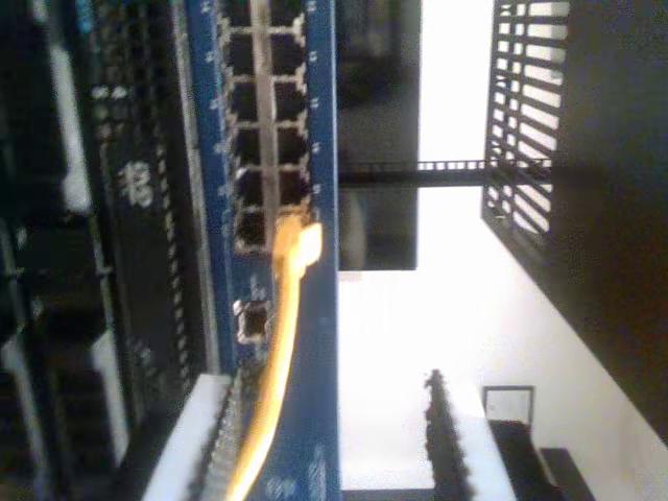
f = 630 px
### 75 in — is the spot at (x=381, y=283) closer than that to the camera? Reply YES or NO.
NO

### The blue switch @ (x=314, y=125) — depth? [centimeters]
Around 20.3 cm

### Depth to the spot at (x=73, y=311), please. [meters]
Around 0.211 m

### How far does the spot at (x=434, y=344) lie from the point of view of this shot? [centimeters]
Around 368.5 cm

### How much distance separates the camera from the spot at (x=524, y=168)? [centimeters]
Around 50.4 cm

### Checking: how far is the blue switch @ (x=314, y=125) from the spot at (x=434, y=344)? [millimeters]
Around 3576 mm

